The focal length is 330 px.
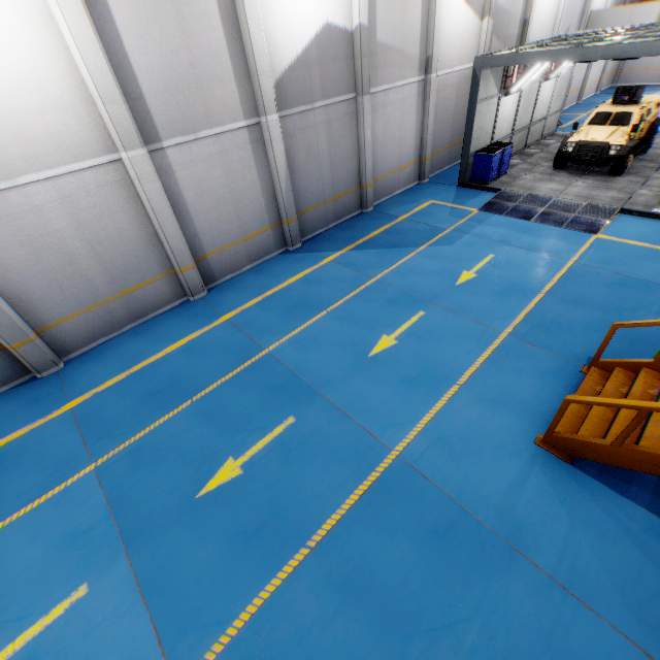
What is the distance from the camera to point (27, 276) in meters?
7.37

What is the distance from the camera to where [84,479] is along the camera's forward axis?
5.99 m

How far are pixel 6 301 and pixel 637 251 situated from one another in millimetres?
16147

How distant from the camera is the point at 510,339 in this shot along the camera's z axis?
739cm

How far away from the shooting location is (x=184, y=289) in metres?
9.98

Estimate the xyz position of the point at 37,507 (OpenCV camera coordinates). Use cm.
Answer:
(-503, 306, 568)

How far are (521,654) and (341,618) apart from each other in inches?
80.8

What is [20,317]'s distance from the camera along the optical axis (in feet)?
24.5

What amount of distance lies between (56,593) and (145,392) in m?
3.62

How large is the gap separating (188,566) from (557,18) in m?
28.4

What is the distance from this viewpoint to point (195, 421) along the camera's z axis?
668 centimetres

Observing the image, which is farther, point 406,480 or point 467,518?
point 406,480

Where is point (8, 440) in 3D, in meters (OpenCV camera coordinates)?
(-6.66, 2.30, 6.84)

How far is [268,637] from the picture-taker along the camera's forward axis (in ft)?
13.4

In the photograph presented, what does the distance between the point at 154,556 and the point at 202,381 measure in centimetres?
343

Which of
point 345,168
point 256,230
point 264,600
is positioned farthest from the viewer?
point 345,168

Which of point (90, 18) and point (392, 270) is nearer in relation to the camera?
point (90, 18)

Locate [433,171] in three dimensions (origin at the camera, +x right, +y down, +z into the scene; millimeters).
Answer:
(5099, -7787, 16234)

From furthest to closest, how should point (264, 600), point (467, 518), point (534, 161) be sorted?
point (534, 161), point (467, 518), point (264, 600)

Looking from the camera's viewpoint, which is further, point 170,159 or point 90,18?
point 170,159

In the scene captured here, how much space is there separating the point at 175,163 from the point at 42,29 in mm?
3003

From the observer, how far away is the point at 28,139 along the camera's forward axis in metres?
6.52

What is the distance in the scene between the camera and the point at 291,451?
234 inches
